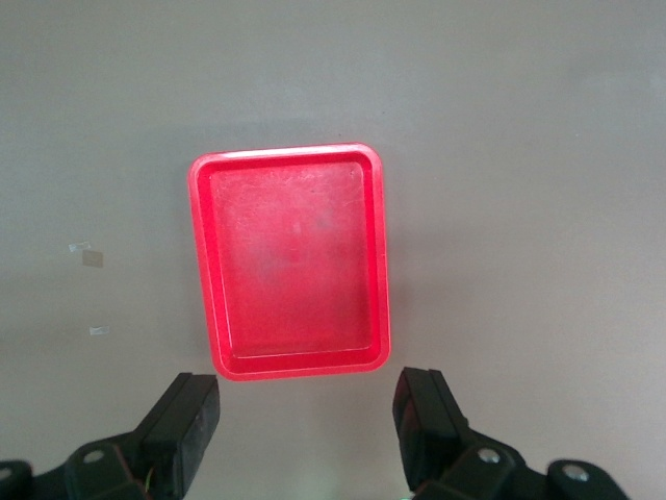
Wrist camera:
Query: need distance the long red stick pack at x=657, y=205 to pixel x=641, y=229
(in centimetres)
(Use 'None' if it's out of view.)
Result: None
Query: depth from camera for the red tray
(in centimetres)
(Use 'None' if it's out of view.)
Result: 55.4cm
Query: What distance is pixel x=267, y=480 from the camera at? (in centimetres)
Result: 66.8cm
